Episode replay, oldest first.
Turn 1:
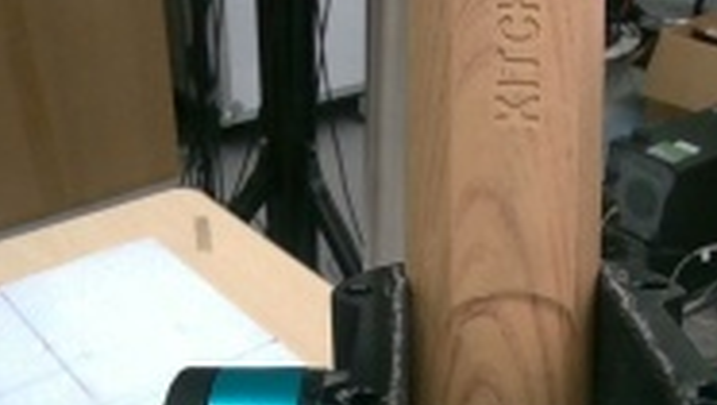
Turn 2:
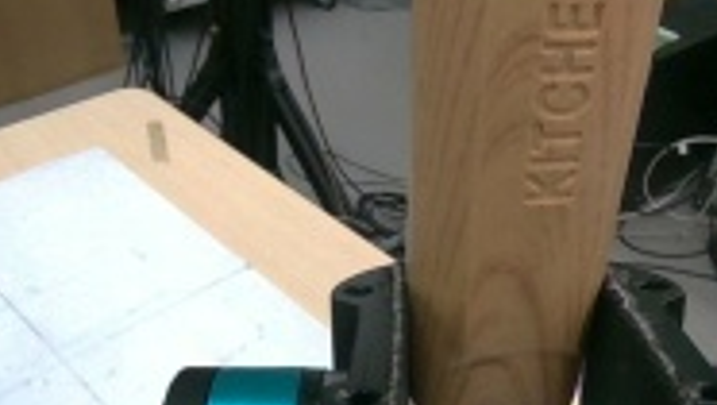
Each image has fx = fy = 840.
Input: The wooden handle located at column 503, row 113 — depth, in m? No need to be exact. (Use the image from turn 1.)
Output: 0.10
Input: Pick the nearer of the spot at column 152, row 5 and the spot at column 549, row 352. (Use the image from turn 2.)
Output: spot at column 549, row 352
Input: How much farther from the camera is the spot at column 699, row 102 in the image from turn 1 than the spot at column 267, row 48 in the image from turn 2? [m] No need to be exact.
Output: 0.98
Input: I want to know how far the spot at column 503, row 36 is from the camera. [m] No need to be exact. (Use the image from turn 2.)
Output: 0.08
